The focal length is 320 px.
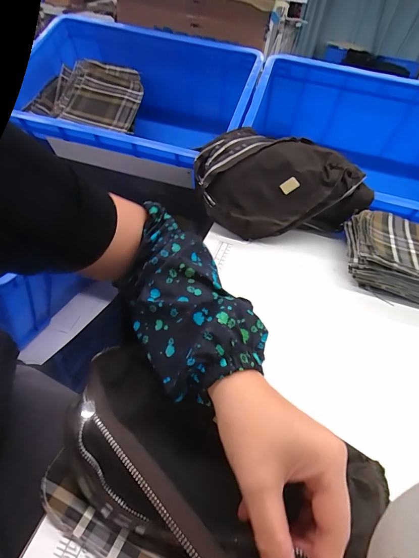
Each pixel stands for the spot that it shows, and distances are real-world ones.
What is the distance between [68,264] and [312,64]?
2.231 ft

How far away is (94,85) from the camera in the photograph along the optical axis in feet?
2.479

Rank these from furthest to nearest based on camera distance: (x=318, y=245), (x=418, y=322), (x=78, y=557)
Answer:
(x=318, y=245) → (x=418, y=322) → (x=78, y=557)

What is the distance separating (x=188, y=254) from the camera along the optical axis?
32.7 cm

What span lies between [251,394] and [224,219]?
344mm

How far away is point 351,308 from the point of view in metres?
0.464

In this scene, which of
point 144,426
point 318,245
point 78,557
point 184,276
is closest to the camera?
point 78,557

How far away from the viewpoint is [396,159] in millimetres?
815

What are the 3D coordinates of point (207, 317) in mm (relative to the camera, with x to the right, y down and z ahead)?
(-1, 32, 266)

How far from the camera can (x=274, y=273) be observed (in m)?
0.507

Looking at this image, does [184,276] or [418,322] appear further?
[418,322]

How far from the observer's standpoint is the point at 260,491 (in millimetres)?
197

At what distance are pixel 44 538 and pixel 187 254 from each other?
0.245m

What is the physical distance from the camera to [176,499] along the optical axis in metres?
0.215

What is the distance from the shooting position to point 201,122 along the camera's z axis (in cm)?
83.8

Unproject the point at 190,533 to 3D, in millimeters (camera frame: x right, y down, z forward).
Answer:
(-12, 163, 205)

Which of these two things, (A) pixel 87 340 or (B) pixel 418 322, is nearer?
(B) pixel 418 322

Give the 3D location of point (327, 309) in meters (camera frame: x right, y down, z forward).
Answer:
(0.178, 0.045, 0.479)

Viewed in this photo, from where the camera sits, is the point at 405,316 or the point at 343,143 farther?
the point at 343,143

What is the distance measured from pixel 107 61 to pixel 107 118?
0.191 m

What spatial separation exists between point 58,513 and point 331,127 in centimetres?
90.2

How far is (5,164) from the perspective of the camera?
287 mm

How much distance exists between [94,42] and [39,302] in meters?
0.646
